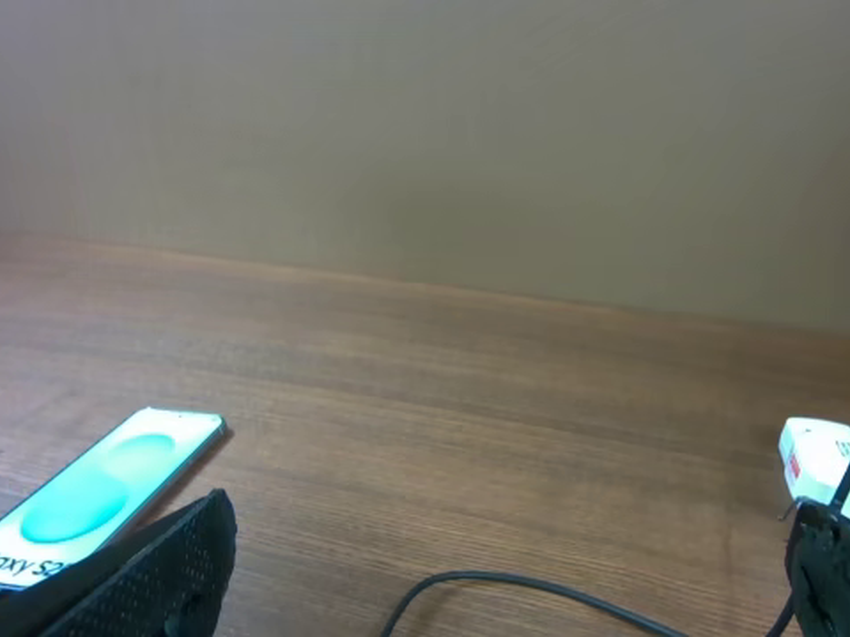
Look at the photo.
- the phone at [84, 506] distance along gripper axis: 175mm
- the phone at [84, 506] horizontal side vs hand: Left
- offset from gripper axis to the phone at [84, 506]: 245mm to the left, then 161mm down
